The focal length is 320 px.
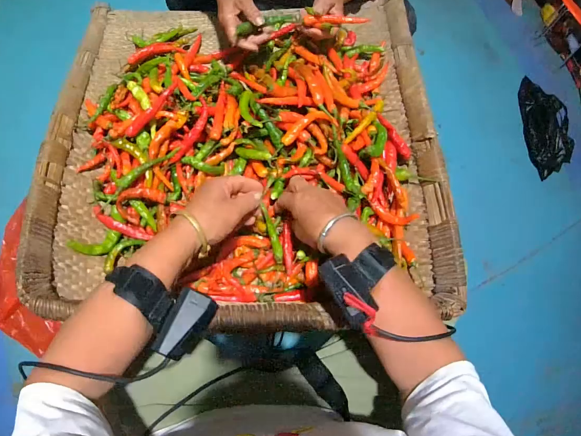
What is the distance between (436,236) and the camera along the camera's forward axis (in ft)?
1.377

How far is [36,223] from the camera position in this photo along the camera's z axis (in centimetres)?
29.8

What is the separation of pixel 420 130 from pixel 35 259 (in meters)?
0.561

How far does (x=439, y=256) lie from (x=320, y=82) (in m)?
0.310

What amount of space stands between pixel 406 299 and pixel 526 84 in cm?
171.0

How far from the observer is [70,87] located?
39.6 cm

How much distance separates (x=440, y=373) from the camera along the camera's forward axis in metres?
0.272

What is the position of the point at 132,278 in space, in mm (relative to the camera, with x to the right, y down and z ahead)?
(-139, 56, 259)

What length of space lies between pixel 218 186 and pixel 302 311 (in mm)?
164

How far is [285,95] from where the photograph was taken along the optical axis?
1.509 ft

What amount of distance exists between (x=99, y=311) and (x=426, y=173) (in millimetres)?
448

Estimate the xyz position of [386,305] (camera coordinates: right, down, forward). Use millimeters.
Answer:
(97, 87, 305)

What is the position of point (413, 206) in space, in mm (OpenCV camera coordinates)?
(188, -15, 465)

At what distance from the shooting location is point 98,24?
46.8cm

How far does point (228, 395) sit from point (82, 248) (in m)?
0.265

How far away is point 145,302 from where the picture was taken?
0.859ft

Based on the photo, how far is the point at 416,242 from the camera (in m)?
0.452

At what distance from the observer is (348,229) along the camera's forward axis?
1.158 feet
